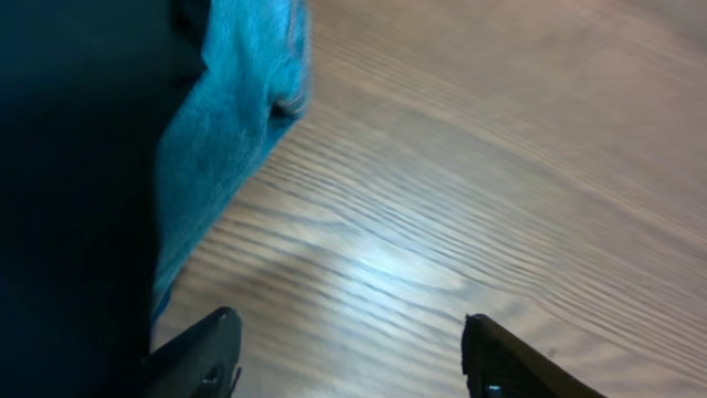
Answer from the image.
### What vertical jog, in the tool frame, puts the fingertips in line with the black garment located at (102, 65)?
5.3 cm up.

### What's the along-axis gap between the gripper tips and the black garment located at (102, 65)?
About 12.8 cm.

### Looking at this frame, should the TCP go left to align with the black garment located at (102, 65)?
yep

